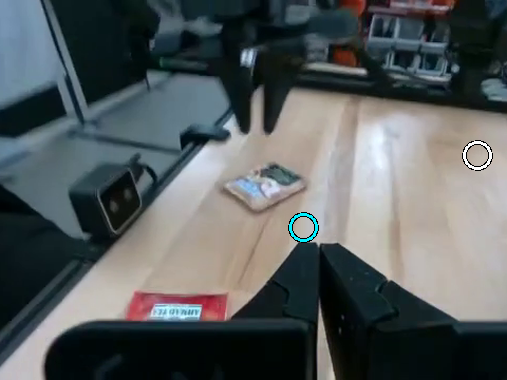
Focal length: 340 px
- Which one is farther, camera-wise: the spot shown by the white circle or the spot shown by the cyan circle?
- It's the spot shown by the white circle.
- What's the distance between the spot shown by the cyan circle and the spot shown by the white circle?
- About 27.7 centimetres.
